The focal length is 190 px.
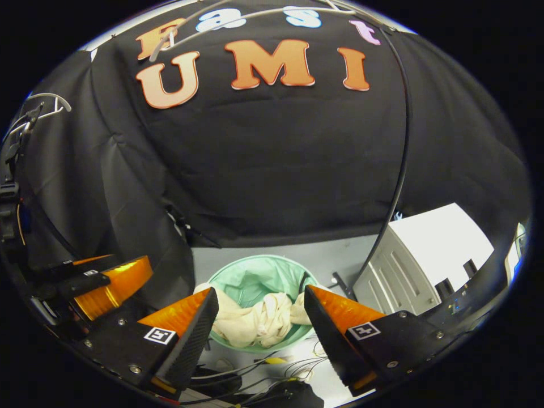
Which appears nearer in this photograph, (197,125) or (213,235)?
(197,125)

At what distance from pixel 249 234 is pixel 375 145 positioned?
3.203 feet

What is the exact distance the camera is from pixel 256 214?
1.056 metres

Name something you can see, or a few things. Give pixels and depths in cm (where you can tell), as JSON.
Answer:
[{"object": "white slatted cabinet", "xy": [419, 266]}, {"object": "pale floor", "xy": [289, 252], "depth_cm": 117.1}, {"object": "cream clothes", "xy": [255, 323]}, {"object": "laundry hamper", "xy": [255, 280]}]

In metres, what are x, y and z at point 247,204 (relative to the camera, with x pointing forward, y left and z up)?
(1.007, 0.137, -0.002)

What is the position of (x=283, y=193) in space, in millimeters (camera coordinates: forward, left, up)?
(974, -60, 64)

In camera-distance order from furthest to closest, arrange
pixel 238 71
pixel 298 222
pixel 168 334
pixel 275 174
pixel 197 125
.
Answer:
pixel 298 222, pixel 275 174, pixel 197 125, pixel 238 71, pixel 168 334

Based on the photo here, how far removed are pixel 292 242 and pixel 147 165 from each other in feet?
3.388

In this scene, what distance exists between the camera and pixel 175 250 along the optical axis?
1021mm

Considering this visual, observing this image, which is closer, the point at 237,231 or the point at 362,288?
the point at 362,288

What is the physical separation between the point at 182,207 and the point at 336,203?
3.010 ft

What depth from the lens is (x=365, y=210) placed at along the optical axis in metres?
1.084

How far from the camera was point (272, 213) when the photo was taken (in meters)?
1.055

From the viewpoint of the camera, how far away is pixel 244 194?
0.964m

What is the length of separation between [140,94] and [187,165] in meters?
0.515

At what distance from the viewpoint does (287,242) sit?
1187 millimetres

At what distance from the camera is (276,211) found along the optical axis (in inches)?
41.21

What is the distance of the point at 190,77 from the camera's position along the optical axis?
1.812 ft
